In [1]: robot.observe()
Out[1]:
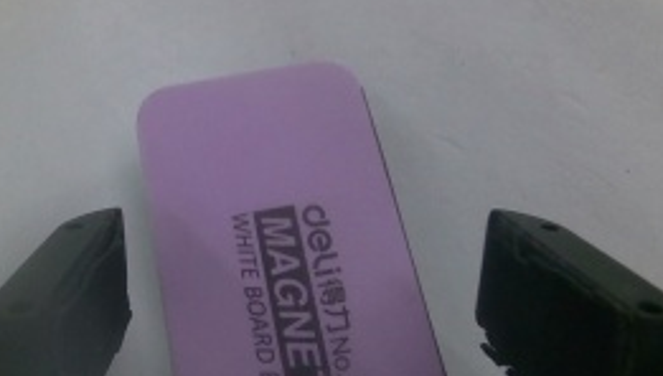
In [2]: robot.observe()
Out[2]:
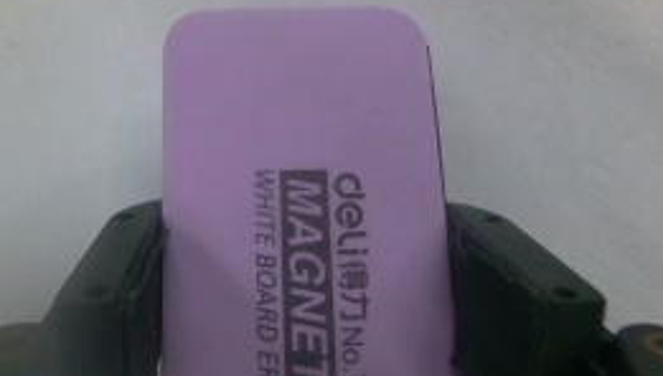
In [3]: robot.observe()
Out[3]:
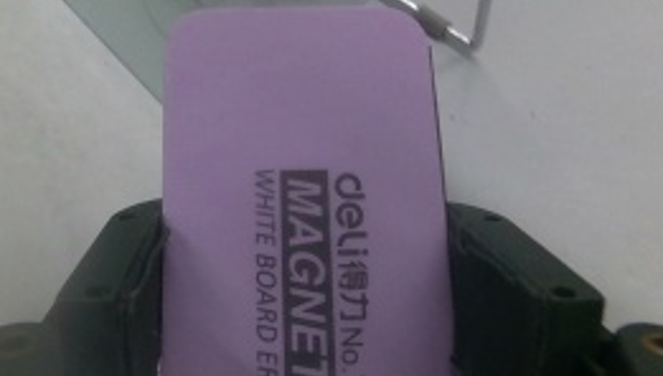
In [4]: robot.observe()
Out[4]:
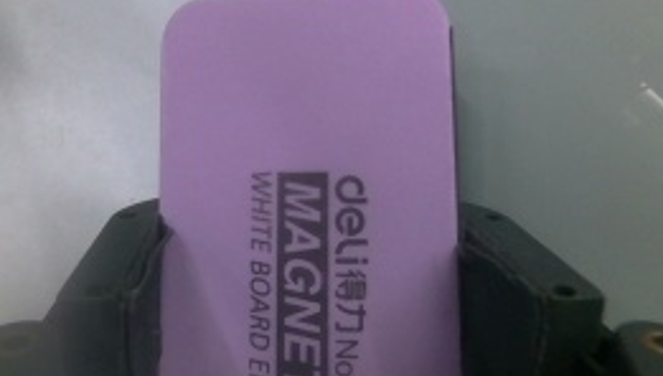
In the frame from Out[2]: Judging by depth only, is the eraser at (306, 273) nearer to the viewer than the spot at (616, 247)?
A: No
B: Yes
B: Yes
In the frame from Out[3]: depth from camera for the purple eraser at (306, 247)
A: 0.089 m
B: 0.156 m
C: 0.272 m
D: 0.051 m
A: 0.089 m
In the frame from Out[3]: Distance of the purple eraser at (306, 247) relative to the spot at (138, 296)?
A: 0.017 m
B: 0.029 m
B: 0.029 m
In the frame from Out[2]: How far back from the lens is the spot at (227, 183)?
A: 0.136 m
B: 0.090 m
B: 0.090 m
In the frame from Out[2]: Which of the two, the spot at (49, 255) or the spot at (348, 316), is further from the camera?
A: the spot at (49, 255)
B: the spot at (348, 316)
A: the spot at (49, 255)
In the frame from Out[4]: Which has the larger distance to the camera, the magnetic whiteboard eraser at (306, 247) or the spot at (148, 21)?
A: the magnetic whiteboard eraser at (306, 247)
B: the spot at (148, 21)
B: the spot at (148, 21)
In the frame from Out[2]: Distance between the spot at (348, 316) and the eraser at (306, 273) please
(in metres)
0.009 m
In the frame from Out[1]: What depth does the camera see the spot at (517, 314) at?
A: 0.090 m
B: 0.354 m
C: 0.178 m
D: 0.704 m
A: 0.090 m
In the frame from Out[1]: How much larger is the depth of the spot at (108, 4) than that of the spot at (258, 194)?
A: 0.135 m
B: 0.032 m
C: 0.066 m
C: 0.066 m
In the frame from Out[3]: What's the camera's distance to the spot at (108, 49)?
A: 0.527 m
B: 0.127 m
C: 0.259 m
C: 0.259 m
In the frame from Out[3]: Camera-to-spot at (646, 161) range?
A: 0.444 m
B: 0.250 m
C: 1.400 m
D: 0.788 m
B: 0.250 m
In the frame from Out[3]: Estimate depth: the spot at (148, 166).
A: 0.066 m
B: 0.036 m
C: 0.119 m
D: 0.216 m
D: 0.216 m
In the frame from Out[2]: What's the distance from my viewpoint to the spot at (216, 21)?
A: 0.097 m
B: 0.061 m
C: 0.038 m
A: 0.097 m
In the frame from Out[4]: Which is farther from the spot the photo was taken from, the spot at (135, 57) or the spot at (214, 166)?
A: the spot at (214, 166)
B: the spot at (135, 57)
B: the spot at (135, 57)
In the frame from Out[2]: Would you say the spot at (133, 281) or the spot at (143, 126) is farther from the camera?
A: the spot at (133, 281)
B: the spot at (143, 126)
B: the spot at (143, 126)
